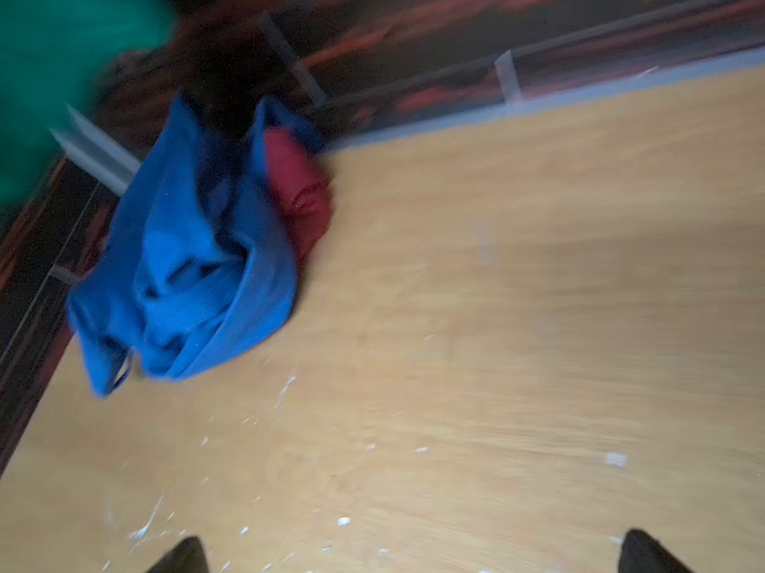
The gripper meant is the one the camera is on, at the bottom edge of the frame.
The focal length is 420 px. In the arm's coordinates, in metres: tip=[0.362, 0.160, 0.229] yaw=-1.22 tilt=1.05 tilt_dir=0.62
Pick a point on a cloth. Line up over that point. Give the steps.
Cloth: at (185, 294)
Going straight down, the gripper lands at: (538, 565)
Error right in the picture ≈ -0.265 m
Error up in the picture ≈ 0.204 m
Picture right, in the arm's axes = (cos(yaw), sin(yaw)) = (cos(-1.22), sin(-1.22)) = (0.344, -0.939)
Picture up, in the arm's axes = (-sin(yaw), cos(yaw)) = (0.939, 0.344)
Move = error right * picture right + error up * picture up = -0.265 * (0.344, -0.939) + 0.204 * (0.939, 0.344) = (0.100, 0.319) m
Target = tip + move = (0.362, 0.160) + (0.100, 0.319) = (0.462, 0.479) m
Length of the move = sqrt(0.100^2 + 0.319^2) = 0.334 m
Already lined up (within 0.02 m)? 0.334 >= 0.02, so no
